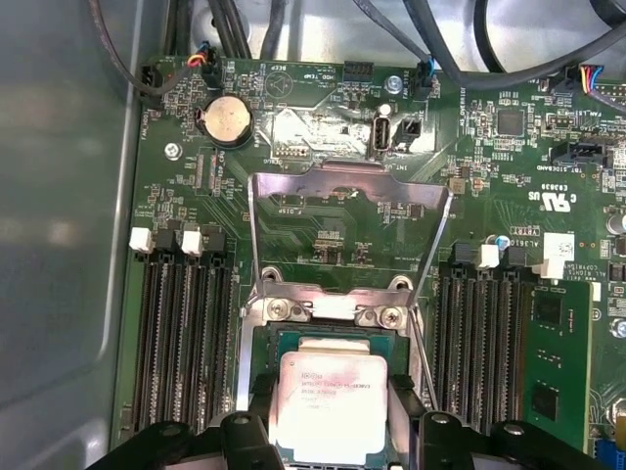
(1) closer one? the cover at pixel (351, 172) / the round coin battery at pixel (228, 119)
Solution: The cover.
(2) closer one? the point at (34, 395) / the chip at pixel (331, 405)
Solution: The point at (34, 395).
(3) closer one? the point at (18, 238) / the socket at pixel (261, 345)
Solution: The point at (18, 238).
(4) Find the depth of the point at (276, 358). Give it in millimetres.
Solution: 158 mm.
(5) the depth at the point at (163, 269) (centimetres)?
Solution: 16 cm.
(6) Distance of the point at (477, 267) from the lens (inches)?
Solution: 6 in.
